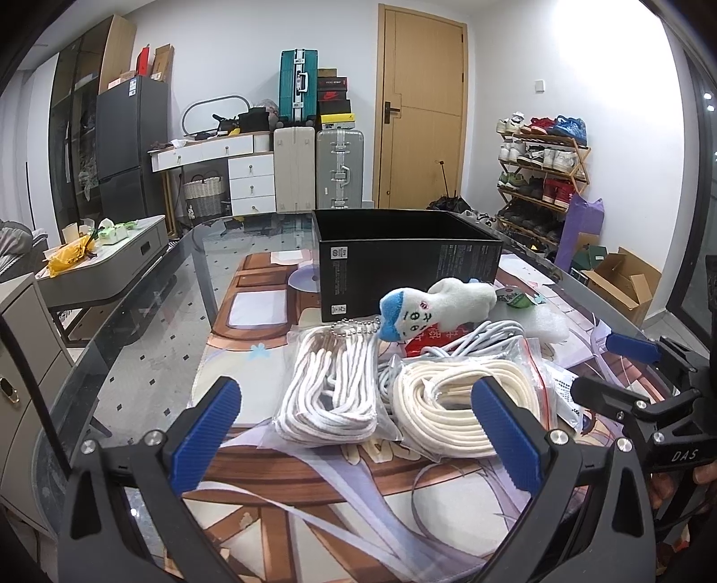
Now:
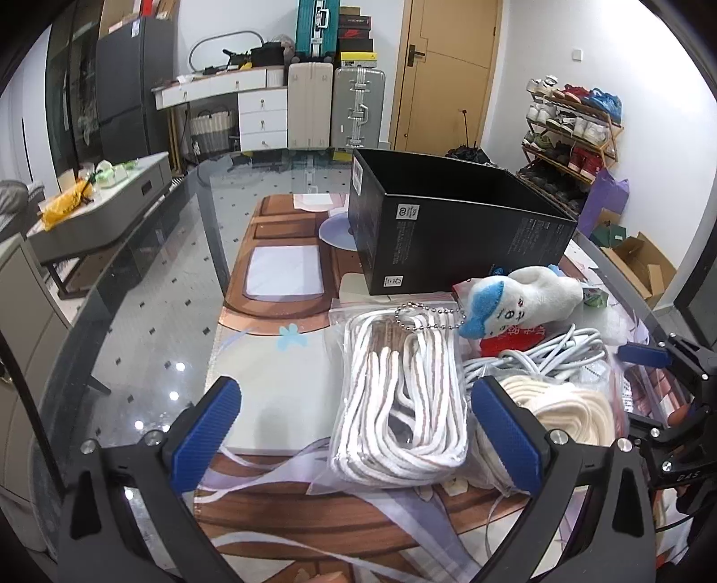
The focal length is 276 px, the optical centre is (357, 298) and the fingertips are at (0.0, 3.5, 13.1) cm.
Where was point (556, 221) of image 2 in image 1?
[479, 243]
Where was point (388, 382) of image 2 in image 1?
[320, 370]
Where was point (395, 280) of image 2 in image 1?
[340, 308]
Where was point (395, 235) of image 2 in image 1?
[333, 272]
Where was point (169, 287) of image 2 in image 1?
[167, 343]
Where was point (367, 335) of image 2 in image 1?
[309, 342]
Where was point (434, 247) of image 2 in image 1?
[367, 279]
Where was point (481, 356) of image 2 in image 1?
[406, 357]
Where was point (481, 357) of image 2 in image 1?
[407, 357]
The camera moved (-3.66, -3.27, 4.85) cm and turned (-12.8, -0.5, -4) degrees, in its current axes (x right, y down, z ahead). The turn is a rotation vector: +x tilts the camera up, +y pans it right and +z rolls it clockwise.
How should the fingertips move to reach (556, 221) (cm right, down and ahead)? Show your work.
Same point in image 1: (479, 243)
Lens distortion: too large to triangulate
Depth: about 16.8 cm
Right of the camera: about 15.6 cm
Down from the camera: about -6.0 cm
From the fingertips = (right, down, depth) - fingertips = (15.6, -6.0, 16.8) - (0.0, 3.5, 13.1) = (15.6, -9.5, 3.7) cm
Would closing now pinch that exact spot? no
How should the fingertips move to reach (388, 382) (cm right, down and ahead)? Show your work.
Same point in image 1: (320, 370)
Lens distortion: small
With the camera's turn undone = (320, 370) rotated by (12.8, 0.5, 4) degrees = (321, 304)
Shift in y = 304 - 382 = -78 px
Pixels from centre = 304 - 298 = 6 px
Depth = (focal length * move down - pixels from centre * move ahead) / shift = (276 * (-3.27) - 6 * 4.85) / (-78) = (-902.52 - 29.1) / (-78) = -931.62 / (-78) = 11.9 cm
Right of the camera: about 1.4 cm
Down from the camera: about 3.8 cm
From the fingertips = (right, down, depth) - fingertips = (1.4, 3.8, 11.9) - (0.0, 3.5, 13.1) = (1.4, 0.3, -1.2) cm
Would closing now pinch that exact spot? yes
